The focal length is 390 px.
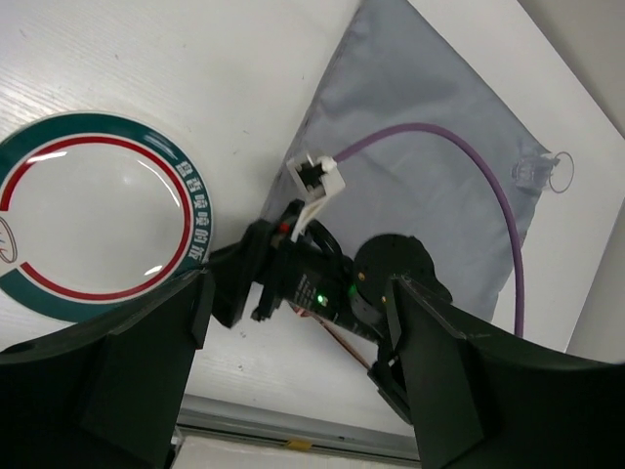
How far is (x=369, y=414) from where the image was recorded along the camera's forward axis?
0.574 metres

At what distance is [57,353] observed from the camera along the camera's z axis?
0.070m

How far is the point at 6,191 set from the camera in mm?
326

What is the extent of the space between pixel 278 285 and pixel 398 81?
1.080ft

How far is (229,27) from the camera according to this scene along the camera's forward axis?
397 mm

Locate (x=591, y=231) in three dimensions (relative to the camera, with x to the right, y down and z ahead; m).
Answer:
(0.578, -0.015, 0.787)

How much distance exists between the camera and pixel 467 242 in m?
0.610

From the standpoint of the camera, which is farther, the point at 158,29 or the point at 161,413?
the point at 158,29

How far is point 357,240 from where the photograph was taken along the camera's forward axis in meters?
0.511

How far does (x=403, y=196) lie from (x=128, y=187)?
347 mm

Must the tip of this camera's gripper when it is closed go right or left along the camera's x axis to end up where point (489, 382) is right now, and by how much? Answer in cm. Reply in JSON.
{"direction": "right", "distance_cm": 3.8}

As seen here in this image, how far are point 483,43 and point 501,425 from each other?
636 mm

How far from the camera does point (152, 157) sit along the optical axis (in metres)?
0.375

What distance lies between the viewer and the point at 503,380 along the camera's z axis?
6.3 centimetres

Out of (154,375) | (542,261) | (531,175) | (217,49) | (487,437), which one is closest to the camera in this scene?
(487,437)

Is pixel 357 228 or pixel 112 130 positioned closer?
pixel 112 130

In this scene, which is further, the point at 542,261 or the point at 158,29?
the point at 542,261

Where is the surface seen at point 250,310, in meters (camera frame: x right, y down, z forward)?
(-0.074, 0.086, 0.457)

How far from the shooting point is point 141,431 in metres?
0.097

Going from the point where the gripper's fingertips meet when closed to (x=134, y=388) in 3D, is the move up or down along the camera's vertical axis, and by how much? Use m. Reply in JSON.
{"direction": "down", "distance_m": 0.020}

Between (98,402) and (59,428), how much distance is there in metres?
0.011

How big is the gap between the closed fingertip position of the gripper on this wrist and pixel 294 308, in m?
0.340

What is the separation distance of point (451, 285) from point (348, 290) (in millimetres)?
368

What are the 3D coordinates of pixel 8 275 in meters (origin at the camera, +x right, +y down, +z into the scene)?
(-0.264, 0.032, 0.329)

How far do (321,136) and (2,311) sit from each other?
0.364 metres

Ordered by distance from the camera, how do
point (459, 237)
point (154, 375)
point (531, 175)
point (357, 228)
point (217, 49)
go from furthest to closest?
point (531, 175) → point (459, 237) → point (357, 228) → point (217, 49) → point (154, 375)

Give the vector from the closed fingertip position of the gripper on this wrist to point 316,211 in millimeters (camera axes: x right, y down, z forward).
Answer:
(10, -39, 178)
